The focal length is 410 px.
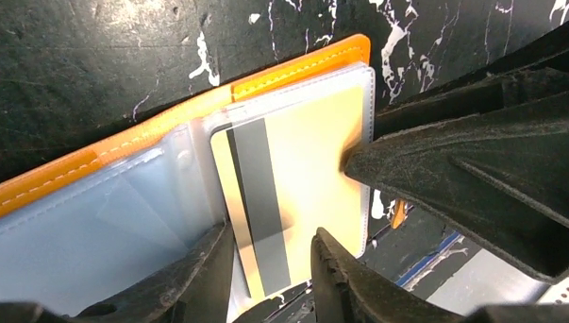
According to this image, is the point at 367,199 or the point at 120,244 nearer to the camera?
the point at 120,244

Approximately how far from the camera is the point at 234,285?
0.160 metres

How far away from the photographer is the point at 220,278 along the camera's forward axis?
120mm

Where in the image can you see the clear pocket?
[71, 236]

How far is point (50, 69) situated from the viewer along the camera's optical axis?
3.65 inches

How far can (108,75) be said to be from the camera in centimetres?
10.1

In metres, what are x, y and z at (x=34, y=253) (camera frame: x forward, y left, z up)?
(0.103, 0.065, -0.024)

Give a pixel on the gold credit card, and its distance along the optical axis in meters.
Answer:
(307, 170), 0.146 meters

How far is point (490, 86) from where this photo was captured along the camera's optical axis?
141 mm

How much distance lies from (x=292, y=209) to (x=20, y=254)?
0.287 ft

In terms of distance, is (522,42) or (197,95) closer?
(197,95)

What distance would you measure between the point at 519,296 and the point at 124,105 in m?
0.487

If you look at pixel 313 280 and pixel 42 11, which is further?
pixel 313 280

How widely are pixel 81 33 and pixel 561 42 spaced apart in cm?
14.2

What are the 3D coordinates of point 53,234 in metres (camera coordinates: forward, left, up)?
(0.104, 0.061, -0.019)

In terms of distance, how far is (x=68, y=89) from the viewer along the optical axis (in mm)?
97

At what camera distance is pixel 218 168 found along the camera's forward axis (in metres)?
0.127

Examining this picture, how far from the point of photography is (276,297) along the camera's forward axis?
193mm
